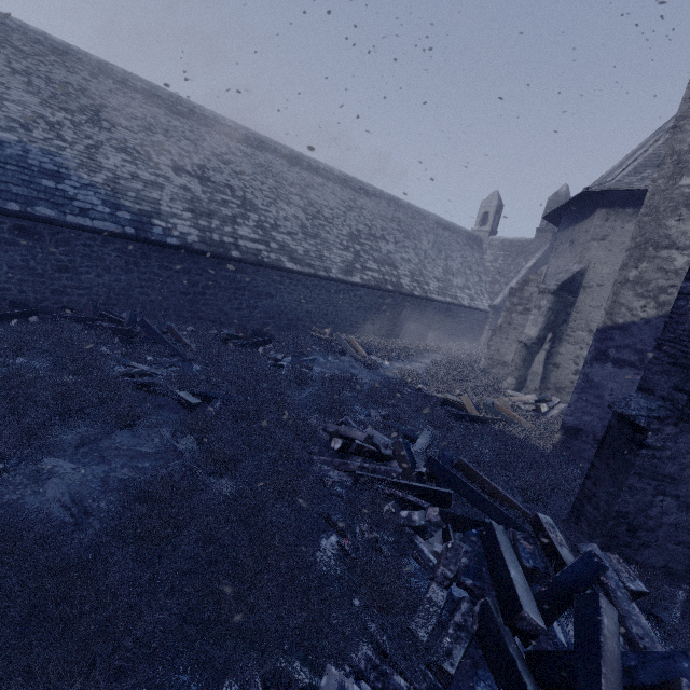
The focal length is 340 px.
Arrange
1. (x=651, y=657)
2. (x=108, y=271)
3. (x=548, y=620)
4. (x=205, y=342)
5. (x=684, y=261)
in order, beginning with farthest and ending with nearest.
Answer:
(x=108, y=271)
(x=205, y=342)
(x=684, y=261)
(x=548, y=620)
(x=651, y=657)

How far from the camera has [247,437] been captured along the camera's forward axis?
5699 millimetres

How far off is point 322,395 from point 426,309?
13331 millimetres

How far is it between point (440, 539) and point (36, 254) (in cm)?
1156

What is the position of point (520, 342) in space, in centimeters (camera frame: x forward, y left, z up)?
(1192, -605, 9)

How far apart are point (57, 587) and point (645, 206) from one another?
10388mm

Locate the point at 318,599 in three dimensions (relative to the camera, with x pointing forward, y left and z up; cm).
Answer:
(296, 23, -219)

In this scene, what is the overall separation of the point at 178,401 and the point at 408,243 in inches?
703

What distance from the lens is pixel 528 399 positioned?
1017cm

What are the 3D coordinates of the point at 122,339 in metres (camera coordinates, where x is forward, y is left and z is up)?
(8.61, 5.56, 0.15)

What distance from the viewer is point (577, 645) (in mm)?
2898

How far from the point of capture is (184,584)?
9.47 feet

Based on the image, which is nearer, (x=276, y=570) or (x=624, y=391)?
(x=276, y=570)

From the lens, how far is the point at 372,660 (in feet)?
8.68

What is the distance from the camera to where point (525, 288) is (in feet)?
48.1

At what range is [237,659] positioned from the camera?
2.42 m

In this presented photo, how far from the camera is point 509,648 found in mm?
2904

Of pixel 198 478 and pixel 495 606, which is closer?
pixel 495 606

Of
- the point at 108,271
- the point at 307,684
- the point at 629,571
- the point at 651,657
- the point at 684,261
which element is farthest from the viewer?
the point at 108,271

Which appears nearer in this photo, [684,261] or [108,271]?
[684,261]

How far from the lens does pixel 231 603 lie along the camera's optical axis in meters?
2.71

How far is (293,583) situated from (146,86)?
1875 centimetres

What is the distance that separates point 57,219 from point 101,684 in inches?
419
